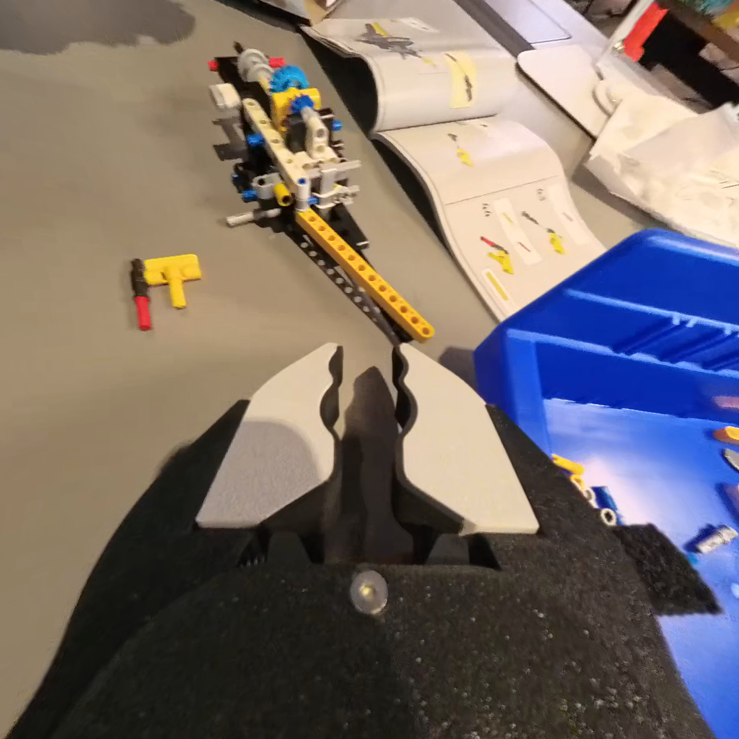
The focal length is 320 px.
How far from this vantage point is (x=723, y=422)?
0.20 meters

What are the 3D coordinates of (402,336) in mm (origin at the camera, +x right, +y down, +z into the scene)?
(17, -18, 172)

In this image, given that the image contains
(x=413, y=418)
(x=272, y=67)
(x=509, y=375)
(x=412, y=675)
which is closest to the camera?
(x=412, y=675)

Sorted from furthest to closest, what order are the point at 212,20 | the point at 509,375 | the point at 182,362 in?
1. the point at 212,20
2. the point at 182,362
3. the point at 509,375

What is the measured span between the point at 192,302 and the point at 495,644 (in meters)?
0.18

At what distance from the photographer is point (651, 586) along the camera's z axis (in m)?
0.12

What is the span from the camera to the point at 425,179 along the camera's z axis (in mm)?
212

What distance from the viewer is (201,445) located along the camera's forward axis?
0.08 m

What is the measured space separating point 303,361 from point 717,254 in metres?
0.13

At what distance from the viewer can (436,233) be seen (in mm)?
223

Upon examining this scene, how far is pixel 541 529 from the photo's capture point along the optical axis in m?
0.06

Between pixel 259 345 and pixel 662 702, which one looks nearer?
pixel 662 702

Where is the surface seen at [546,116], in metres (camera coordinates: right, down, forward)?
(0.172, -0.246, 0.311)

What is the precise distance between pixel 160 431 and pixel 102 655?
11.2 centimetres

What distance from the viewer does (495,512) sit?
0.217ft

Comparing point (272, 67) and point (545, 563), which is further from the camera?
point (272, 67)

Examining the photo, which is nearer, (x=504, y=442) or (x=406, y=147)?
(x=504, y=442)

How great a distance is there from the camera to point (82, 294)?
6.24 inches

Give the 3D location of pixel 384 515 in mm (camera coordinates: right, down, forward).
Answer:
(7, 67, 147)

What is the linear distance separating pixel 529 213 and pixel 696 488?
0.20 meters

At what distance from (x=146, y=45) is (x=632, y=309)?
0.36 m

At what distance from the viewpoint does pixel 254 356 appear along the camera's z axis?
0.16 meters

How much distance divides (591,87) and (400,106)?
27.0cm
